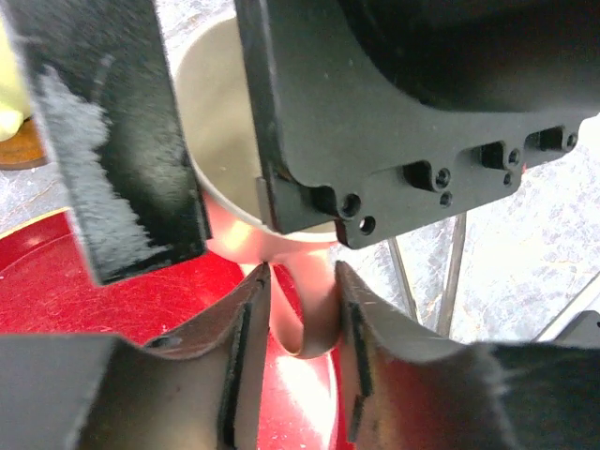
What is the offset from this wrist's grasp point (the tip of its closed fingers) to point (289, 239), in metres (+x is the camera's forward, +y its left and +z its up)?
(-0.036, 0.003, 0.016)

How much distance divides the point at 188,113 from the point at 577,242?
0.435 m

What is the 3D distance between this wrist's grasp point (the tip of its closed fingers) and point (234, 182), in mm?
53

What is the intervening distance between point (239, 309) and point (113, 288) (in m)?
0.209

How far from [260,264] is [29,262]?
214 millimetres

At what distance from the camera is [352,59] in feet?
0.183

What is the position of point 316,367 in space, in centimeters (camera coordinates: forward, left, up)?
(28.7, -0.8, -11.1)

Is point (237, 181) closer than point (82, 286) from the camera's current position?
Yes

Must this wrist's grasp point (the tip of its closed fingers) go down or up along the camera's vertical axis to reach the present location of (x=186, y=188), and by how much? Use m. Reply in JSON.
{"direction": "up", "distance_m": 0.027}

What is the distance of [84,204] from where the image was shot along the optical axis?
0.202 feet

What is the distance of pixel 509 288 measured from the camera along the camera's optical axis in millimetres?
357

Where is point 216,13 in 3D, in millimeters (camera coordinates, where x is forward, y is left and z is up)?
(362, 89, 211)

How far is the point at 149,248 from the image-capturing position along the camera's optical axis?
70 mm

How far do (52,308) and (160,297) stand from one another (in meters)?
0.071

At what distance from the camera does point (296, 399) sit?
0.276 m

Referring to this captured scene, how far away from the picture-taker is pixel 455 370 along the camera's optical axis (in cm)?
3.3

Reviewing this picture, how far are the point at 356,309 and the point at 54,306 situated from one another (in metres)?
0.247

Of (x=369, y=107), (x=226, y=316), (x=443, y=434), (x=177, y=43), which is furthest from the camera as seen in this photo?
(x=177, y=43)

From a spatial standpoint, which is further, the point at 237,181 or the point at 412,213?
the point at 237,181

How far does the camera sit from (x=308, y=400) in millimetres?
278

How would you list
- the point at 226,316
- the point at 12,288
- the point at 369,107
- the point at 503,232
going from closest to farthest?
the point at 369,107 → the point at 226,316 → the point at 12,288 → the point at 503,232

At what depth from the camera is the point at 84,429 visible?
1.16 inches

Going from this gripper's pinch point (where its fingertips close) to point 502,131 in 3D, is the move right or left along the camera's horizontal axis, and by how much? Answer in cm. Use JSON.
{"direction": "right", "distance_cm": 4.3}

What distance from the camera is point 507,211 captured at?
15.08 inches

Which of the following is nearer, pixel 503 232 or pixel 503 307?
pixel 503 307

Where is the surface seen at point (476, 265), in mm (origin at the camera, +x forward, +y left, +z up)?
(354, -166, -38)

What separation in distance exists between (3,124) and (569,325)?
50.7 centimetres
